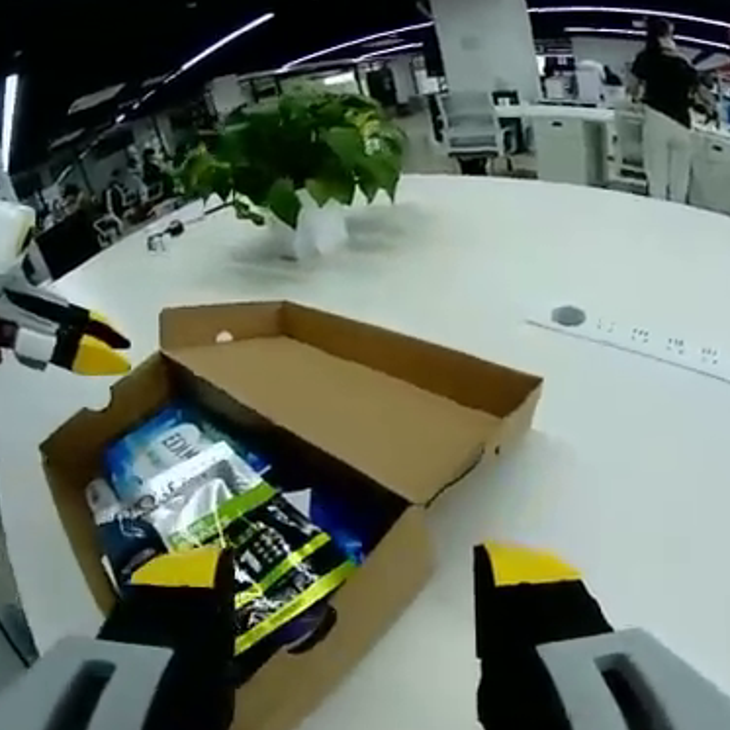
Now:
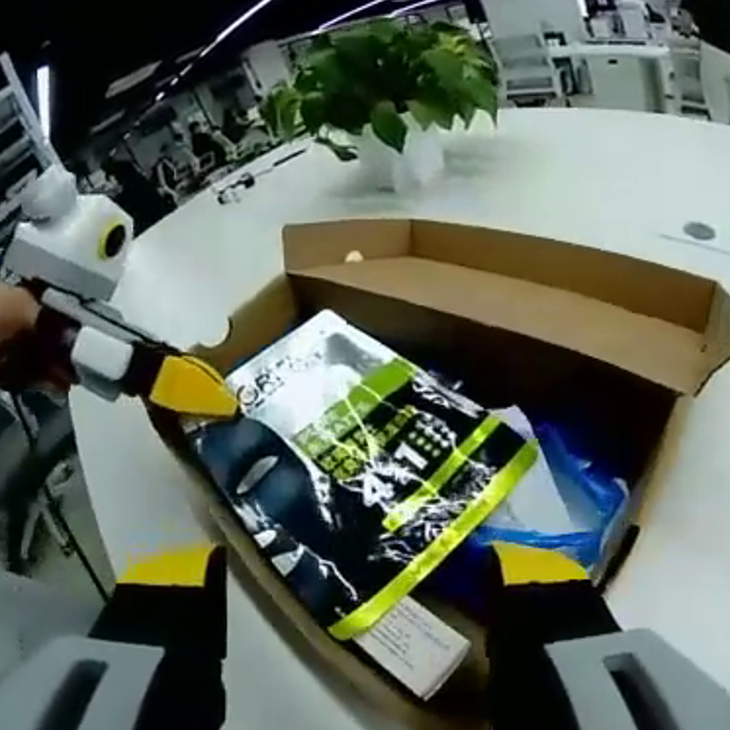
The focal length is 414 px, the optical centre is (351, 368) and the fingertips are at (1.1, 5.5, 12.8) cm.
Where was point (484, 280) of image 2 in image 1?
[331, 371]
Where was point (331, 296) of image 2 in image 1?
[194, 379]
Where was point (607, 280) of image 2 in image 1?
[444, 375]
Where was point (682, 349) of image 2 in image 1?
[464, 449]
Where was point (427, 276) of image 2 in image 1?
[277, 364]
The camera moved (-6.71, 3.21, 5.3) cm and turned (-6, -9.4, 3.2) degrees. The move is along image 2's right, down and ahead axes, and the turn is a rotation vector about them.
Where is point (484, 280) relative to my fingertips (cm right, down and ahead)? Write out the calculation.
Same point in image 1: (331, 371)
Lens distortion: too large to triangulate
Estimated depth ≈ 31.5 cm
Right of the camera ≈ 10.6 cm
Down from the camera ≈ -7.1 cm
Offset = (right, down, depth) - fingertips = (10.6, -7.1, 31.5) - (1.1, 5.5, 12.8) = (9.5, -12.6, 18.7) cm
Is that point where the fingertips would close? no
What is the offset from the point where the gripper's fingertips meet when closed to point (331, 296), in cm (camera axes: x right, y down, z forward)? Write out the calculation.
Same point in image 1: (194, 379)
Lens distortion: too large to triangulate
Estimated depth ≈ 29.5 cm
Right of the camera = (x - centre x) · depth / focal length = (331 - 351) · 29.5 / 414 = -1.4 cm
Down from the camera = (y - centre y) · depth / focal length = (296 - 368) · 29.5 / 414 = -5.1 cm
Offset = (right, down, depth) - fingertips = (-1.4, -5.1, 29.5) - (1.1, 5.5, 12.8) = (-2.5, -10.6, 16.7) cm
Is that point where the fingertips would close? no
